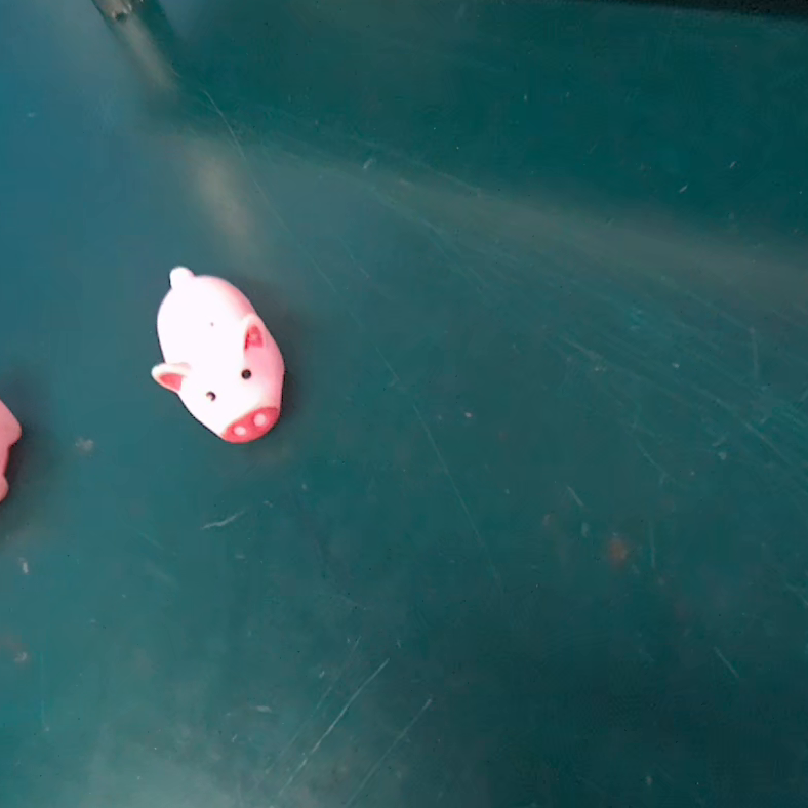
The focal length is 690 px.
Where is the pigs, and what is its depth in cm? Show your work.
Position in the image: (221, 357)
Edge pixels: (163, 302), (280, 415)
Span in the image = sqrt((280 - 163)^2 + (415 - 302)^2) = 163 px
Physical span ≈ 4.6 cm
Distance = focal length * physical span / span in the image = 690 * 4.6 / 163 = 19.5 cm
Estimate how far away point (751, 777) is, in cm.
15.5
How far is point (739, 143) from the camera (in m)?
0.206
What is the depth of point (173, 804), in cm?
18.1
